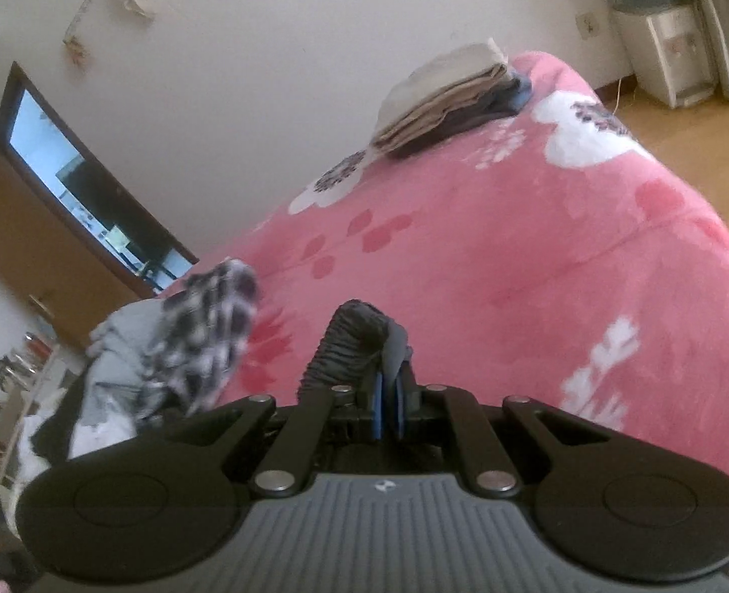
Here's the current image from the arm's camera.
- Give the depth of the spot at pixel (207, 207) relative to the camera. Reply in plain English.
- The spot at pixel (207, 207) sits 170.0 cm from the camera.
- What's the straight distance from the spot at pixel (301, 113) over to the spot at pixel (512, 45)? Reply in plain English.
- The 3D distance between the spot at pixel (301, 113) and the spot at pixel (512, 45) comes to 82.8 cm.
- Need depth of the spot at pixel (512, 45) from the camera. Reply in plain English.
- The distance from the camera to the spot at pixel (512, 45) is 100.2 cm.
